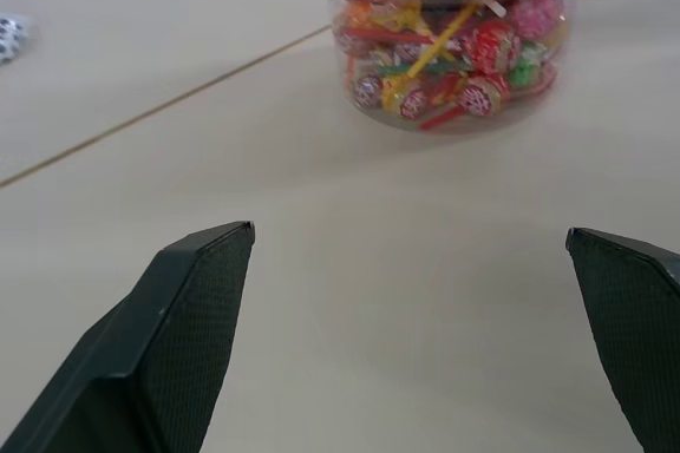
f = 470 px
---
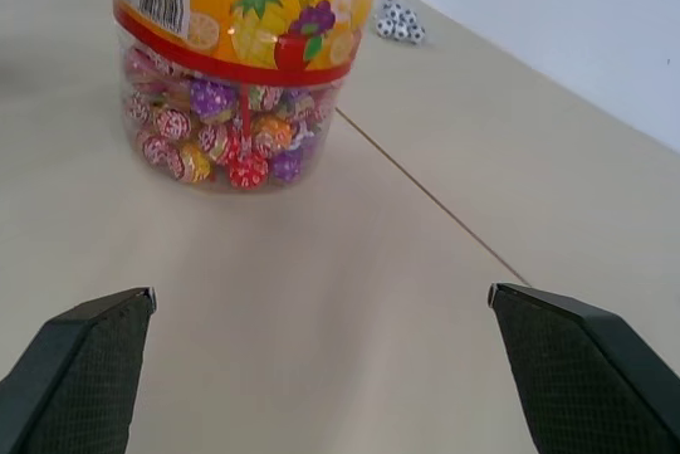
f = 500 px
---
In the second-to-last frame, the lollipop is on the right.
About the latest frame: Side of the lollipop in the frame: left.
